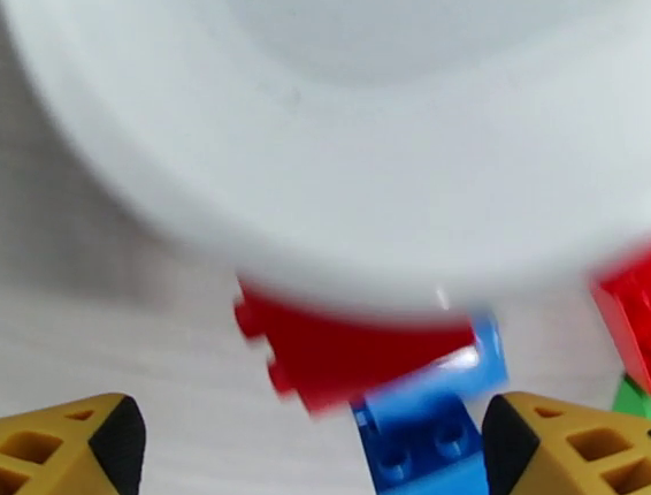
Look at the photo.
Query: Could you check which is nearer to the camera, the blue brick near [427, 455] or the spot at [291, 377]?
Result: The spot at [291, 377].
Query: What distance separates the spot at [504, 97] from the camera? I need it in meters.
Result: That's 0.093m.
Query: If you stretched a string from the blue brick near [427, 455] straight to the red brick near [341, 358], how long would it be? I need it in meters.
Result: 0.046m or so.
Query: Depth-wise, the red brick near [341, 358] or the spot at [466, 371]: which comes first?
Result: The red brick near [341, 358], it seems.
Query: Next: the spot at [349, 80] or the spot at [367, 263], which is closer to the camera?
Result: The spot at [367, 263] is in front.
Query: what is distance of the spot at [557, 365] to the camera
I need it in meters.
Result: Its depth is about 0.142m.
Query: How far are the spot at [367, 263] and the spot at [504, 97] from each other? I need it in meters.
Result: Just about 0.068m.
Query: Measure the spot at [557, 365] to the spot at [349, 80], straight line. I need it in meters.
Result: About 0.113m apart.
